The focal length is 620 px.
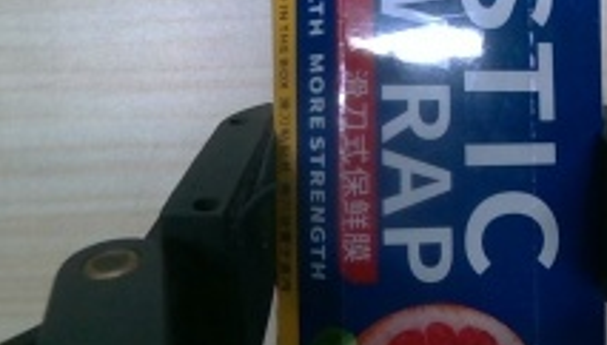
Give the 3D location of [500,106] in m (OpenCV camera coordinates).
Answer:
(0.026, -0.009, 0.079)

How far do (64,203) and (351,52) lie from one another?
9.9cm

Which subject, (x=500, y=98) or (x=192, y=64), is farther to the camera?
(x=192, y=64)

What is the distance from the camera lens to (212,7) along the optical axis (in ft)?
0.482

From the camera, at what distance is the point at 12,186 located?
0.154m

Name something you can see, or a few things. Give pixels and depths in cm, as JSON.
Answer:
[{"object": "blue box", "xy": [440, 124], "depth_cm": 7.9}]

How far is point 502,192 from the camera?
0.262 feet

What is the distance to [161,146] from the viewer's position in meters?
0.151

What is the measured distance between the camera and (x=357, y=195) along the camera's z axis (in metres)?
0.080

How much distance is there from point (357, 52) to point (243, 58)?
72 millimetres

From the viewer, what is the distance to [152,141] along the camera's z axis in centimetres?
15.1

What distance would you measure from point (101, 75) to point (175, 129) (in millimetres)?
21

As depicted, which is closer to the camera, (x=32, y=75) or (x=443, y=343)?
(x=443, y=343)

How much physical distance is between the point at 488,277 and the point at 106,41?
0.355 feet

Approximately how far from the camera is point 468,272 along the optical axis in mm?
79

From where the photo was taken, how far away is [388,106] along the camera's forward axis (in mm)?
79

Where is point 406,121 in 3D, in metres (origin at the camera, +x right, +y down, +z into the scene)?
(0.013, -0.007, 0.079)

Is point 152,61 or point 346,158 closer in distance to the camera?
point 346,158
